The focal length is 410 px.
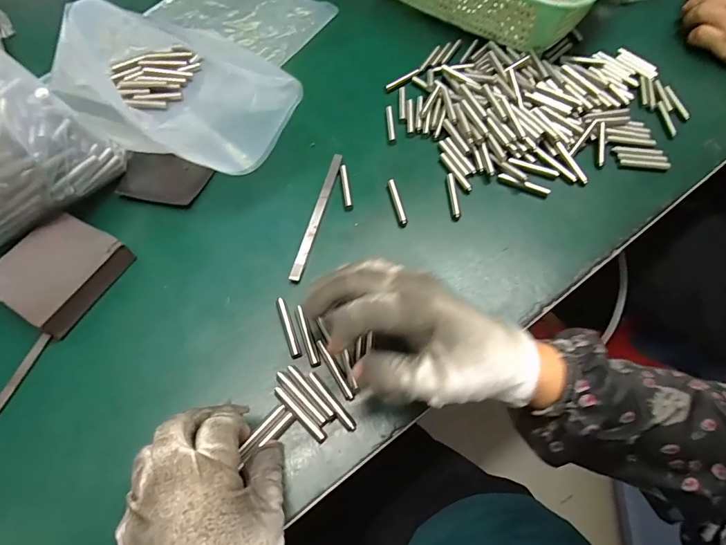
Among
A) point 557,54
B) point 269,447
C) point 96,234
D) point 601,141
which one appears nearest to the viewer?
point 269,447

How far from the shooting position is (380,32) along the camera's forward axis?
51.0cm

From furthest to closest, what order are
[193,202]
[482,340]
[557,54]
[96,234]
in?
[557,54]
[193,202]
[96,234]
[482,340]

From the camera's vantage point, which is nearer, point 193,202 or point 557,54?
point 193,202

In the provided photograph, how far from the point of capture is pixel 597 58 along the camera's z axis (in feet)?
1.597

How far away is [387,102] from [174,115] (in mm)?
219

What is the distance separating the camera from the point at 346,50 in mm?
484

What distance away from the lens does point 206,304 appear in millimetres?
328

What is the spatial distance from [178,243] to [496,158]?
301mm

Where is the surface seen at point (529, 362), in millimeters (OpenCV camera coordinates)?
(98, 53, 242)

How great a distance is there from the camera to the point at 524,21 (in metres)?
0.440

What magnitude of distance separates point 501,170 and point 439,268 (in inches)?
4.97

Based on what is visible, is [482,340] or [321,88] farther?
[321,88]

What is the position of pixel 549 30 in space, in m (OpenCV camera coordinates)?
(0.201, -0.262, 0.446)

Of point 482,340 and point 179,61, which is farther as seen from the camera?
point 179,61

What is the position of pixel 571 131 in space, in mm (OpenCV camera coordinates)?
(208, -141, 412)

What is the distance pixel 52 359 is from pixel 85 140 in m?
0.178

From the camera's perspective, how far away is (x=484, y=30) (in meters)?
0.479

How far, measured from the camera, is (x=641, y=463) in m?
0.259

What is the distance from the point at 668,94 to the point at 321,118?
0.383m

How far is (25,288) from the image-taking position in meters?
0.301

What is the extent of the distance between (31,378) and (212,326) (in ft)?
0.417

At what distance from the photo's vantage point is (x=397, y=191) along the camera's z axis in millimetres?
377
